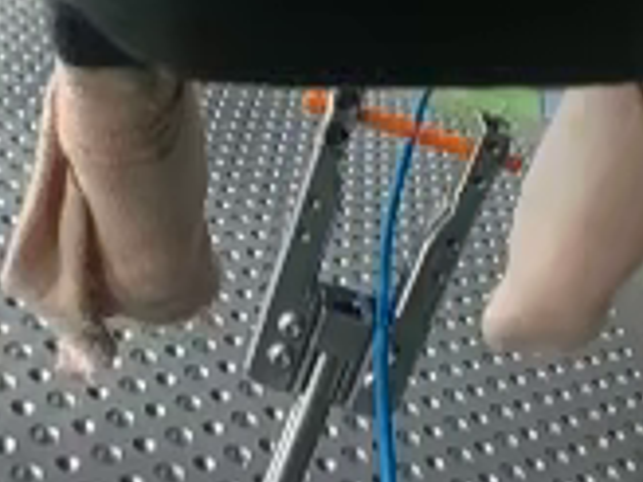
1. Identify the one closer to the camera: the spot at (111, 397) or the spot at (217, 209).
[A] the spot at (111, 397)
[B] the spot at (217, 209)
[A] the spot at (111, 397)
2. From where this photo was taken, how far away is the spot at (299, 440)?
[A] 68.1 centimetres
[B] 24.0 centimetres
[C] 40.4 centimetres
[B] 24.0 centimetres
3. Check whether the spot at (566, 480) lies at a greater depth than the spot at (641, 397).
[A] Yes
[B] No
[B] No
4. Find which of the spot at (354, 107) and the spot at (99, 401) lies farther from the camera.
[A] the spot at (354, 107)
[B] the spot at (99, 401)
[B] the spot at (99, 401)
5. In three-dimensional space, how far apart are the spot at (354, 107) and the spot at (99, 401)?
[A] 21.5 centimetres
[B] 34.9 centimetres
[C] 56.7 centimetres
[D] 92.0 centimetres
[A] 21.5 centimetres
